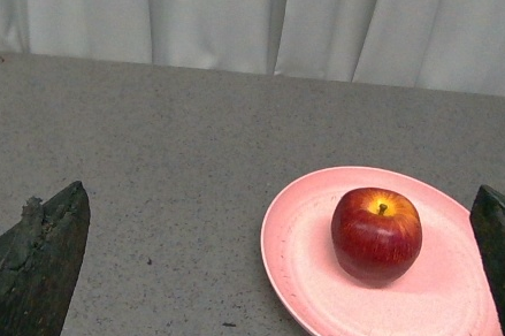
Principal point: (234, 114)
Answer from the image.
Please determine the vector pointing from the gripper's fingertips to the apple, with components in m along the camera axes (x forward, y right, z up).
(0.281, 0.109, -0.072)
